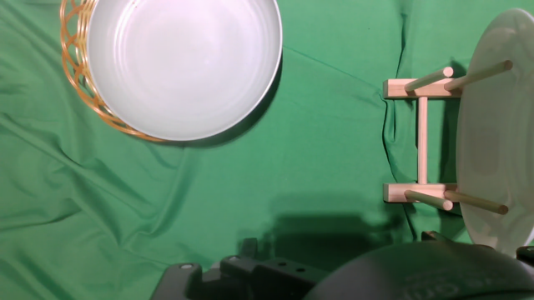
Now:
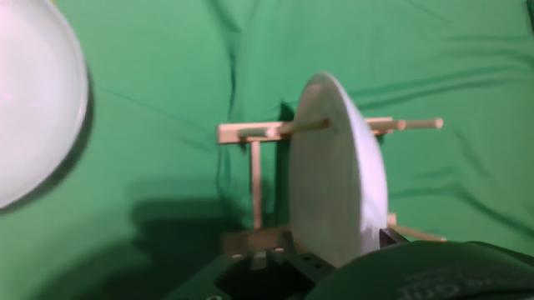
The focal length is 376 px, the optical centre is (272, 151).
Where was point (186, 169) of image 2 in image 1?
[355, 122]
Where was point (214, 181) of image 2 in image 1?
[380, 135]
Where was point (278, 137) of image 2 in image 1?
[447, 92]
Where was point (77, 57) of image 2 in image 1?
[276, 18]
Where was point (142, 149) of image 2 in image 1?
[318, 102]
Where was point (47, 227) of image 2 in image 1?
[244, 163]
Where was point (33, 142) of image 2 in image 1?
[239, 90]
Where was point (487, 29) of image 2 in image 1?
out of view
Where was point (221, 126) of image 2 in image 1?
[389, 81]
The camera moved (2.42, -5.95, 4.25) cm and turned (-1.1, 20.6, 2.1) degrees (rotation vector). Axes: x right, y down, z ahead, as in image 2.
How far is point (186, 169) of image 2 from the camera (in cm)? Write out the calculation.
Same point in image 1: (355, 122)
Lens distortion: small
With the camera's turn undone = (355, 122) rotated by (1.1, -20.6, -2.1) degrees = (217, 115)
Parallax in y = 115 - 169 = -54 px
Pixels from centre = 115 - 151 = -36 px
Depth = (focal length * move down - pixels from centre * move ahead) / parallax = (376 * (-5.95) - (-36) * 4.25) / (-54) = (-2237.2 - (-153)) / (-54) = -2084.2 / (-54) = 38.6 cm
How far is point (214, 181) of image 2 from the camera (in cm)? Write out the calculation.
Same point in image 1: (380, 135)
Lens distortion: small
With the camera's turn undone = (380, 135) rotated by (1.1, -20.6, -2.1) degrees = (241, 127)
Parallax in y = 127 - 181 = -54 px
Pixels from centre = 127 - 151 = -24 px
Depth = (focal length * move down - pixels from centre * move ahead) / parallax = (376 * (-5.95) - (-24) * 4.25) / (-54) = (-2237.2 - (-102)) / (-54) = -2135.2 / (-54) = 39.5 cm
